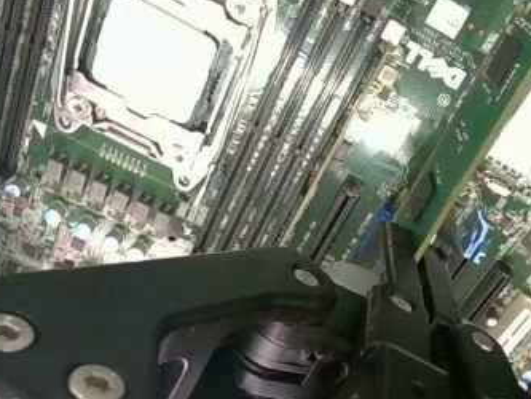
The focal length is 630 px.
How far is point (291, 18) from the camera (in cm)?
24.5
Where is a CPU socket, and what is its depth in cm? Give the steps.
Location: (163, 35)
Opposite edges: (64, 27), (246, 85)
Span in pixels = sqrt((246 - 64)^2 + (85 - 27)^2) = 191 px
Actual span ≈ 7.6 cm
Depth = focal length * actual span / span in pixels = 630 * 7.6 / 191 = 25.1 cm
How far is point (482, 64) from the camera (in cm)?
24.9
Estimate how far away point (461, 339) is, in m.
0.14
